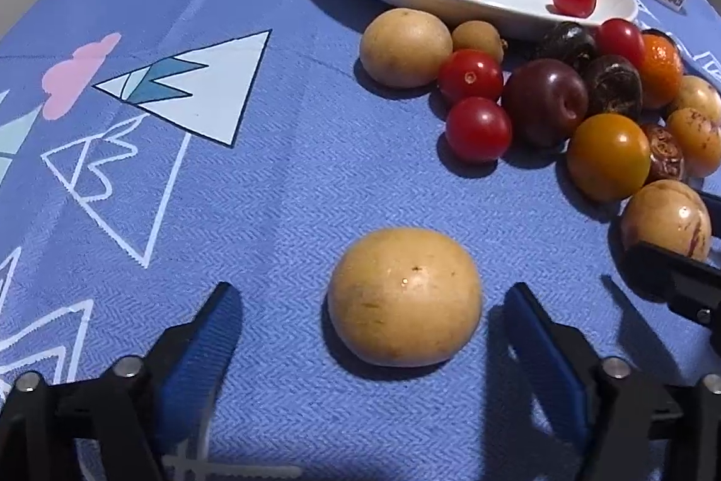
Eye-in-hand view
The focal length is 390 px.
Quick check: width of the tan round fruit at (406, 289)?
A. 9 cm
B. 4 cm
B
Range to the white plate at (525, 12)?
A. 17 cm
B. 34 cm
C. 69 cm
A
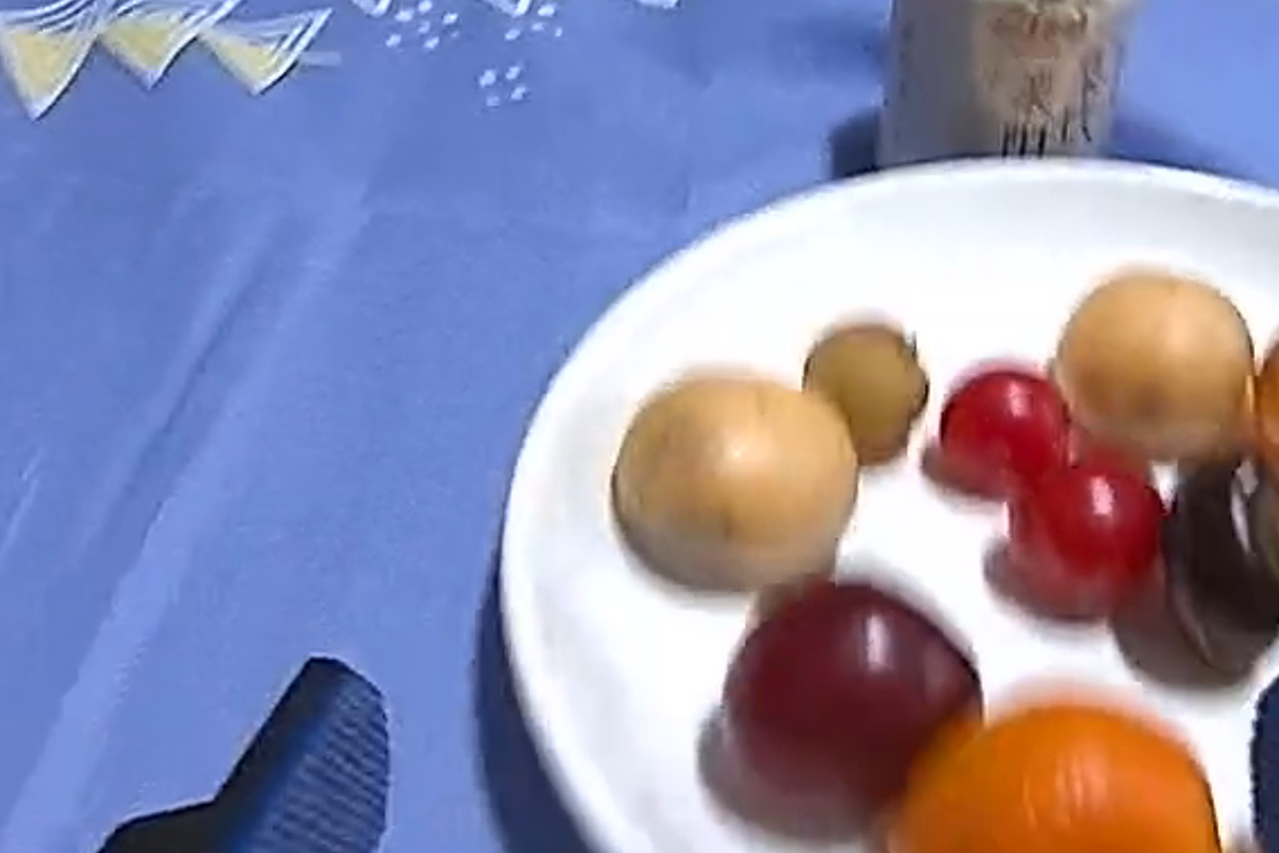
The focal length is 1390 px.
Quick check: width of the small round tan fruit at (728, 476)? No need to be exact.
4 cm.
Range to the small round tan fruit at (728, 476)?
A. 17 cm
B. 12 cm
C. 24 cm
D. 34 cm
C
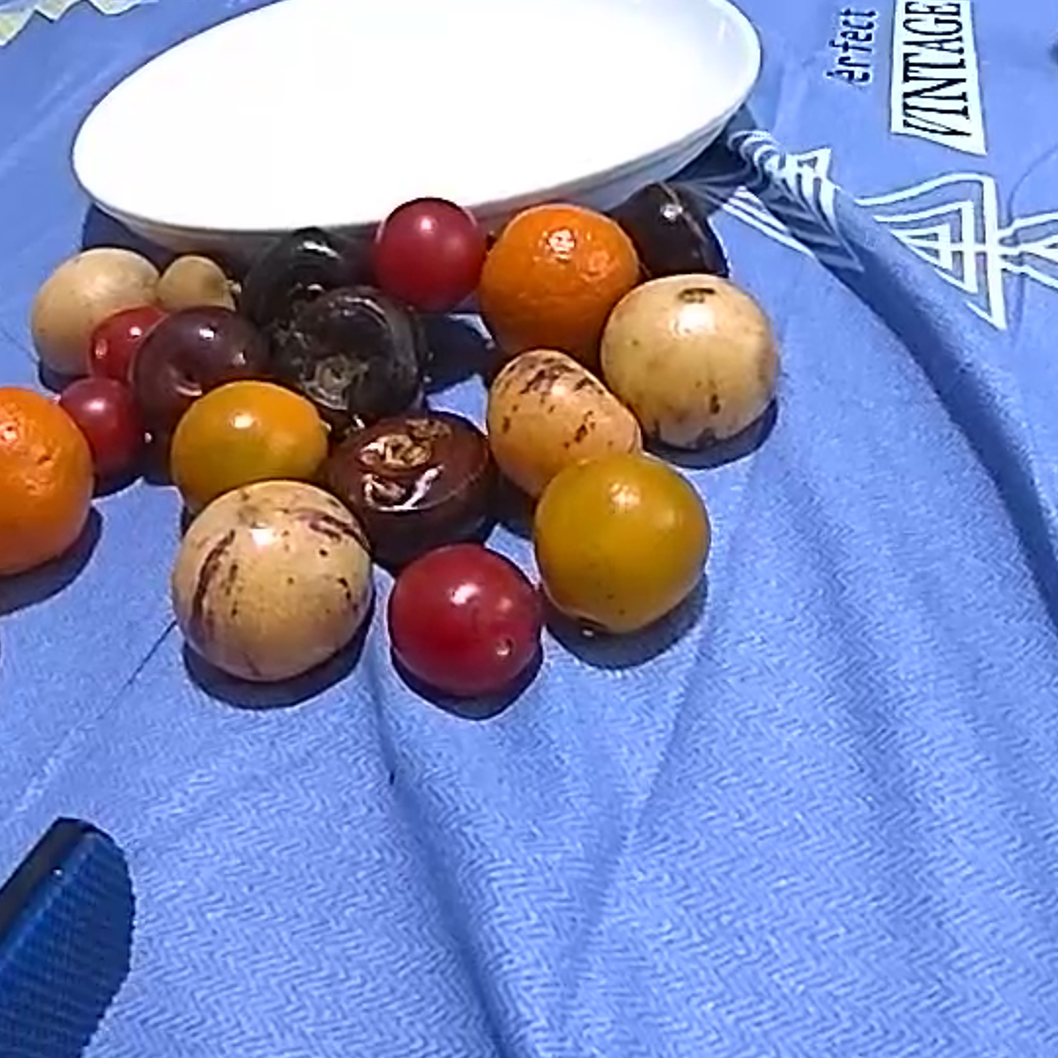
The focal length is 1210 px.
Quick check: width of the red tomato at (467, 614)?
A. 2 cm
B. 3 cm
B
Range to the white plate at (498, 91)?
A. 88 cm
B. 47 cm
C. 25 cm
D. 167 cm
B
